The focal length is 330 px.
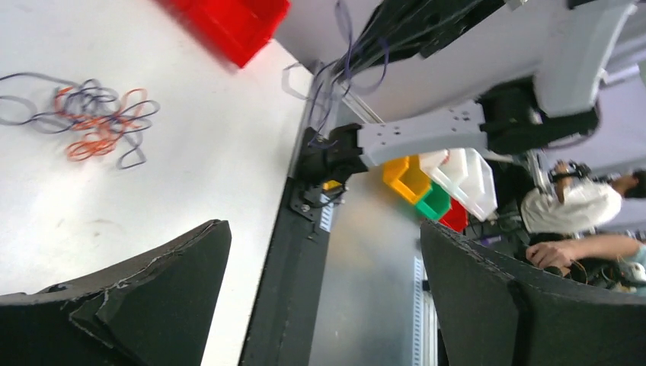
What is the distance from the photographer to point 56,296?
0.06 meters

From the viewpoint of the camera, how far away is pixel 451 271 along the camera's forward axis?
0.368 feet

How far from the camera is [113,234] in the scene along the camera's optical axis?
15.25 inches

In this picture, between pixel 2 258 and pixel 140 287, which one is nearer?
pixel 140 287

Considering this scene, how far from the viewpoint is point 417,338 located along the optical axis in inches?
31.81

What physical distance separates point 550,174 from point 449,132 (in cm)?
302.2

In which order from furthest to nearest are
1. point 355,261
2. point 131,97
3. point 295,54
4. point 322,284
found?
point 295,54 > point 355,261 > point 322,284 > point 131,97

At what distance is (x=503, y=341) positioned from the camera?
0.260 ft

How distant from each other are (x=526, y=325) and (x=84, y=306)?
0.09 metres

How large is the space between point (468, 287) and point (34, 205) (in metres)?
0.43

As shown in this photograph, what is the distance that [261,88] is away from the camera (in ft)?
2.08

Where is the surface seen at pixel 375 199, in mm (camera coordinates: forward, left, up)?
(829, -119, -32)

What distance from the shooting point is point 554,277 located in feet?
0.27

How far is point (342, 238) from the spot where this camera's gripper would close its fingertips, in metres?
0.56

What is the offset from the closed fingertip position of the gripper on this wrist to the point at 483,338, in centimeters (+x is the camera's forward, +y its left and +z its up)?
(-6.0, -4.4, -2.3)

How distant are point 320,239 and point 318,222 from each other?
3.3 cm

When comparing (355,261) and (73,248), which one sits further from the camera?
(355,261)

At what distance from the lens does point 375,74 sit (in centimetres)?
83.2

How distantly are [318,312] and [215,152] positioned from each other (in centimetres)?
33.0

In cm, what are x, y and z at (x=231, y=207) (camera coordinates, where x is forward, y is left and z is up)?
(51.6, 15.0, -3.3)

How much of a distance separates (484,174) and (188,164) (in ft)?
3.00

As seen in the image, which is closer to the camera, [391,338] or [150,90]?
[150,90]

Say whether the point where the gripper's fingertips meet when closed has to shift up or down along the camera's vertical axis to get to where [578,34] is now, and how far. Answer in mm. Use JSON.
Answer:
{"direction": "up", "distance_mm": 171}

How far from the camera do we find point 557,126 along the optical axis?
0.42 metres

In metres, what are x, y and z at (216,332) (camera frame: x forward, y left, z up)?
(0.447, 0.151, -0.199)

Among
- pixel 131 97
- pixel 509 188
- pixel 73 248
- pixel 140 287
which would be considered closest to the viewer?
pixel 140 287

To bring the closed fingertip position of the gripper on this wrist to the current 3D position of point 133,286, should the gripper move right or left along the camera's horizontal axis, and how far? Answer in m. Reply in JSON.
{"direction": "left", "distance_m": 0.043}
